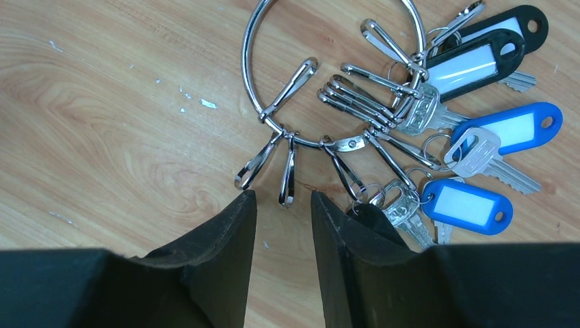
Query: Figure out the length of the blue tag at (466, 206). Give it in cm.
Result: The actual length of the blue tag at (466, 206) is close to 4.8 cm.
